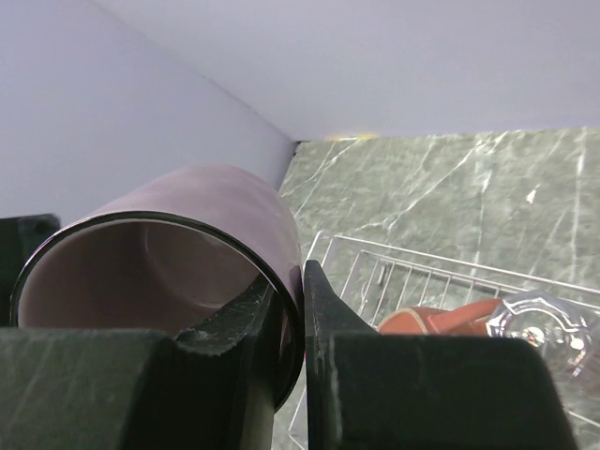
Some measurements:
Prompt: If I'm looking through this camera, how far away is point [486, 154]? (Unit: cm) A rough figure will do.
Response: 49 cm

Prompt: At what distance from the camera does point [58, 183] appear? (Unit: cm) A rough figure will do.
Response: 61 cm

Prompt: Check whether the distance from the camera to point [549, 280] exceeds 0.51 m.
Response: no

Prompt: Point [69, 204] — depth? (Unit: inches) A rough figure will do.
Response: 24 in

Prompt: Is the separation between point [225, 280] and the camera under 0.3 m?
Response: yes

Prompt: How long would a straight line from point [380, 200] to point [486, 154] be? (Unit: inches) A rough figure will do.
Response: 7 in

